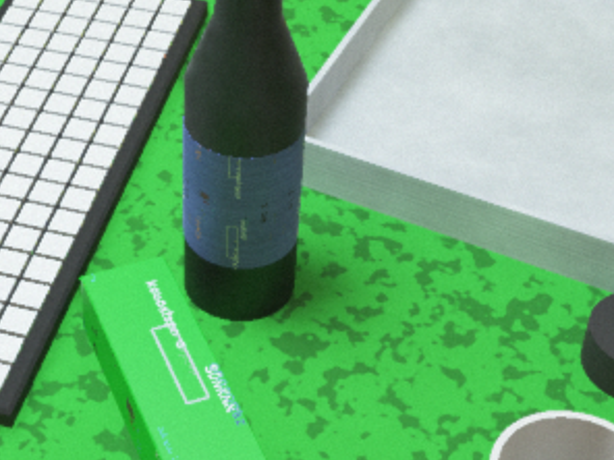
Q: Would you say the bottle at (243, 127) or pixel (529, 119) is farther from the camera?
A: Pixel (529, 119) lies farther out.
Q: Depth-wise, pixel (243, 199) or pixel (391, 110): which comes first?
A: Pixel (243, 199) is in front.
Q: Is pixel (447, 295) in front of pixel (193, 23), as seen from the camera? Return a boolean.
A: true
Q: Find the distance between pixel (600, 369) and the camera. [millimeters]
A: 776 millimeters.
